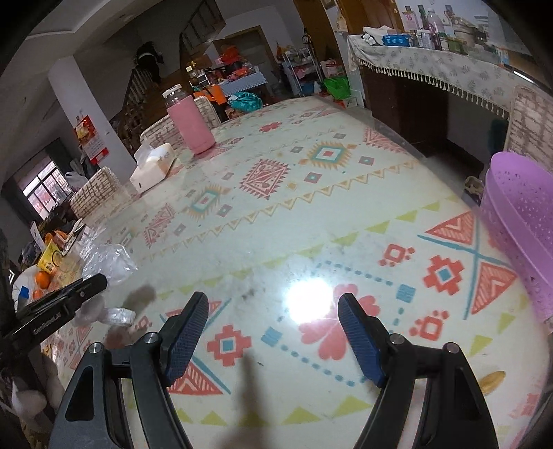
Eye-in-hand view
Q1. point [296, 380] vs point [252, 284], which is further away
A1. point [252, 284]

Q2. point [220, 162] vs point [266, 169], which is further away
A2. point [220, 162]

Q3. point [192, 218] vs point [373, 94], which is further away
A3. point [373, 94]

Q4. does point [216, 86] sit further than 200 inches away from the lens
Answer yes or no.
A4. No.

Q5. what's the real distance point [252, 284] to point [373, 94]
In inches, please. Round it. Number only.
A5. 66

